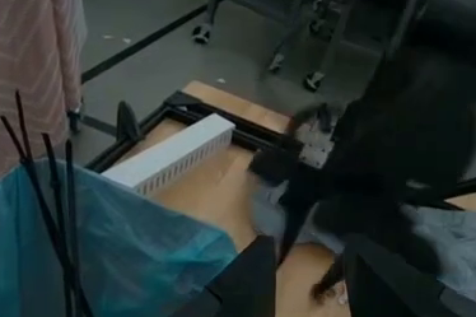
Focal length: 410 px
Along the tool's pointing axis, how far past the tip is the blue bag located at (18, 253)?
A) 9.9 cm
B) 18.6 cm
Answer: B
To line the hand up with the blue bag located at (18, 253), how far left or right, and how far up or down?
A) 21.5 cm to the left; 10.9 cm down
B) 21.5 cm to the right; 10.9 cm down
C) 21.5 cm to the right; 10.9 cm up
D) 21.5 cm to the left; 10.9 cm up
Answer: A
